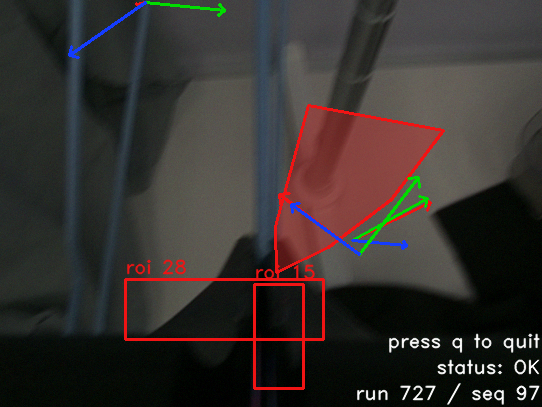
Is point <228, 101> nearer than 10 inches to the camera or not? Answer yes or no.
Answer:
no
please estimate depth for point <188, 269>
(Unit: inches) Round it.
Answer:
I'd estimate 21 inches.
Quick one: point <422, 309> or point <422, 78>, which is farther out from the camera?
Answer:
Point <422, 78>, it's more distant.
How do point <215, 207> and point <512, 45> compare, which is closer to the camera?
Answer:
Looks like point <215, 207>.
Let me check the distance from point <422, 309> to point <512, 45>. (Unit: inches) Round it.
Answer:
Straight line: 16 inches.
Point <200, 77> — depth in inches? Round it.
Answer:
It's about 24 inches away.
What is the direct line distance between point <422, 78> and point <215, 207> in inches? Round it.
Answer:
About 12 inches.
